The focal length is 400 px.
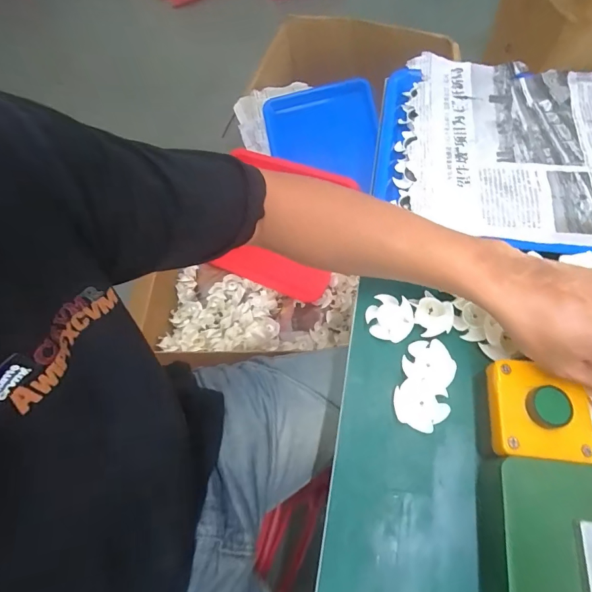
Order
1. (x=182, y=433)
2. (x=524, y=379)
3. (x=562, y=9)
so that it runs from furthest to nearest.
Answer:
(x=562, y=9) > (x=182, y=433) > (x=524, y=379)

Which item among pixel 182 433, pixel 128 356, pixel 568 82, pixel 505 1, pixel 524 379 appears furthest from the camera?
pixel 505 1

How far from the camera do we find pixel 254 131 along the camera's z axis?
94.2cm

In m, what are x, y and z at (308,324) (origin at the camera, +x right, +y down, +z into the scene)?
(0.030, 0.053, 0.844)

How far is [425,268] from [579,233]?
0.215 m

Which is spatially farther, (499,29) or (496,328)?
(499,29)

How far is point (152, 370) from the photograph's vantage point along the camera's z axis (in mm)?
345

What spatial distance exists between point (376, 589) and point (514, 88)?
523 millimetres

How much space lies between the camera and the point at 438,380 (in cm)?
35.0

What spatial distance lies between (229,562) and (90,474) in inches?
8.57

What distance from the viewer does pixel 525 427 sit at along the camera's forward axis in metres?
0.288

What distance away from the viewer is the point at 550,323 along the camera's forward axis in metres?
0.247

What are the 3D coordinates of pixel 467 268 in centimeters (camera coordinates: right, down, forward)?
(11.8, -1.9, 26.3)

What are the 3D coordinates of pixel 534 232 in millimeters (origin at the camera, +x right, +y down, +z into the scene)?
(241, -64, 379)

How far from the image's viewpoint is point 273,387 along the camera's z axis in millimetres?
555

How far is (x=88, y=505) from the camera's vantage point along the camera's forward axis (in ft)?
1.148

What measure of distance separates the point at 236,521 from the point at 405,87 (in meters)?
0.550

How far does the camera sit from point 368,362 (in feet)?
1.236

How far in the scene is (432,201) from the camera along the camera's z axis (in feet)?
1.336

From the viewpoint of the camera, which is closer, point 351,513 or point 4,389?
point 4,389

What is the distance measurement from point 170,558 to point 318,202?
13.26 inches

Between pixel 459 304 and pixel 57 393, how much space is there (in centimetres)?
33.2
